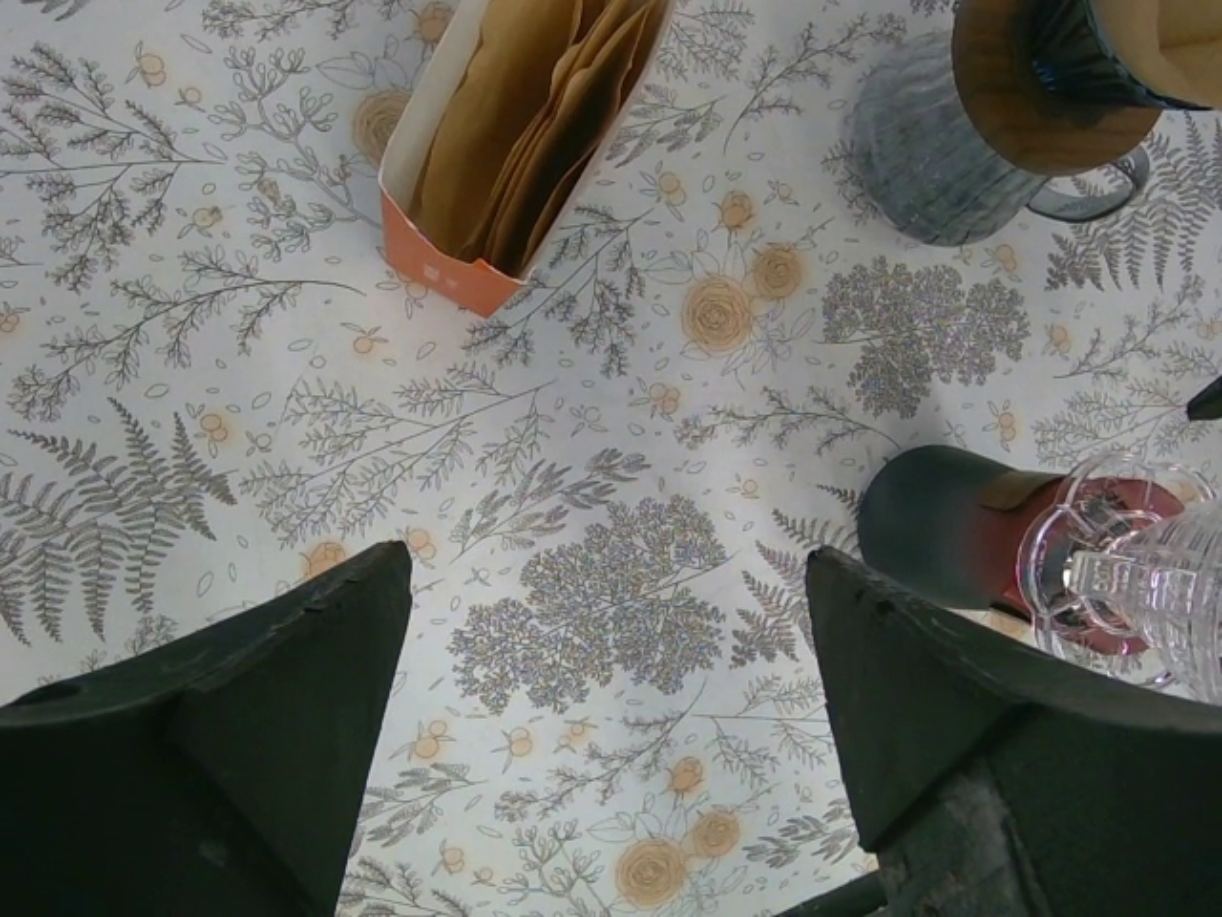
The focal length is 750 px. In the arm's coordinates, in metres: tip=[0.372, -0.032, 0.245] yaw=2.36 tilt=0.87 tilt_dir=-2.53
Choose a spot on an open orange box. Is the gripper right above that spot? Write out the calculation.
Open orange box: pixel (442, 270)
Where the gripper would land: (515, 494)
Offset right in the picture: about -0.036 m
Offset up in the picture: about 0.096 m
Picture right, in the arm's axes = (cos(yaw), sin(yaw)) = (cos(2.36), sin(2.36)) = (-0.710, 0.704)
Picture up, in the arm's axes = (-sin(yaw), cos(yaw)) = (-0.704, -0.710)
Move = offset right * picture right + offset up * picture up = -0.036 * (-0.710, 0.704) + 0.096 * (-0.704, -0.710) = (-0.042, -0.094) m
Goal = tip + move = (0.372, -0.032) + (-0.042, -0.094) = (0.330, -0.126) m
Distance to move = sqrt((-0.042)^2 + (-0.094)^2) = 0.103 m
Lined up (within 0.02 m)? 0.103 >= 0.02, so no
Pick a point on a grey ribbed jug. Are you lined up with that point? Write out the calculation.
Grey ribbed jug: pixel (949, 138)
Where the gripper would land: (515, 494)
Offset right in the picture: about 0.187 m
Offset up in the picture: about 0.165 m
Picture right, in the arm's axes = (cos(yaw), sin(yaw)) = (cos(2.36), sin(2.36)) = (-0.710, 0.704)
Picture up, in the arm's axes = (-sin(yaw), cos(yaw)) = (-0.704, -0.710)
Move = offset right * picture right + offset up * picture up = 0.187 * (-0.710, 0.704) + 0.165 * (-0.704, -0.710) = (-0.249, 0.014) m
Goal = tip + move = (0.372, -0.032) + (-0.249, 0.014) = (0.123, -0.018) m
Distance to move = sqrt((-0.249)^2 + 0.014^2) = 0.249 m
Lined up (within 0.02 m)? 0.249 >= 0.02, so no
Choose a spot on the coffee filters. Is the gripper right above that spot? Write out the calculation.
Coffee filters: pixel (520, 119)
Where the gripper would land: (515, 494)
Offset right in the picture: about -0.006 m
Offset up in the picture: about 0.151 m
Picture right, in the arm's axes = (cos(yaw), sin(yaw)) = (cos(2.36), sin(2.36)) = (-0.710, 0.704)
Picture up, in the arm's axes = (-sin(yaw), cos(yaw)) = (-0.704, -0.710)
Move = offset right * picture right + offset up * picture up = -0.006 * (-0.710, 0.704) + 0.151 * (-0.704, -0.710) = (-0.102, -0.111) m
Goal = tip + move = (0.372, -0.032) + (-0.102, -0.111) = (0.270, -0.143) m
Distance to move = sqrt((-0.102)^2 + (-0.111)^2) = 0.151 m
Lined up (within 0.02 m)? 0.151 >= 0.02, so no
